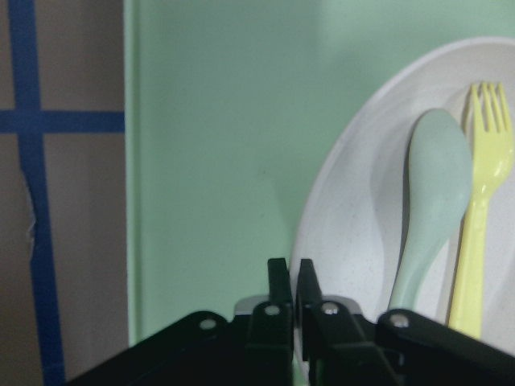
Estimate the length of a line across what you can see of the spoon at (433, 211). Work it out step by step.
Actual span ≈ 2.8 cm
Edge pixels: (409, 208), (463, 215)
Span in the image = √((463 - 409)² + (215 - 208)²) = 54 px
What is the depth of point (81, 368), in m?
0.209
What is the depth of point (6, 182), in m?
0.178
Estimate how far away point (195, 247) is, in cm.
21.9
